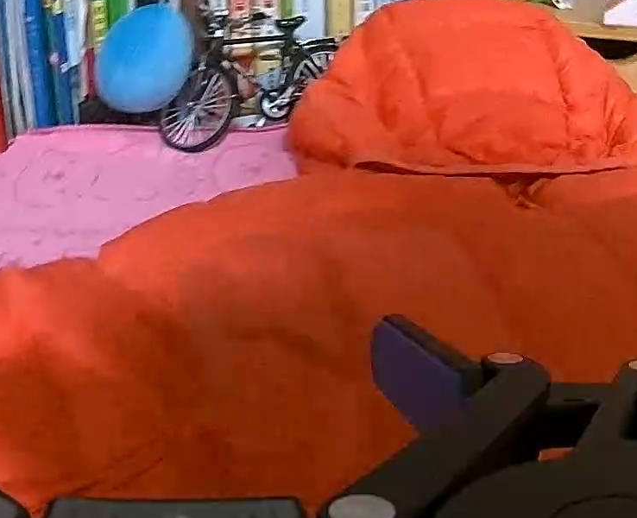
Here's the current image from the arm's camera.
**For the small black model bicycle at (237, 79) and the pink cloth-covered desk at (22, 197), which is farther from the camera?
A) the small black model bicycle
B) the pink cloth-covered desk**
A

**Between the hood at (479, 91) and the spot at (362, 365), what's closest to the camera?
A) the hood at (479, 91)
B) the spot at (362, 365)**
B

**Is the spot at (362, 161) further away from the camera than the spot at (63, 141)?
A) No
B) Yes**
A

**How far does the spot at (100, 424) lie from the point of view of this shot?
A) 33.7 cm
B) 20.7 cm**
B

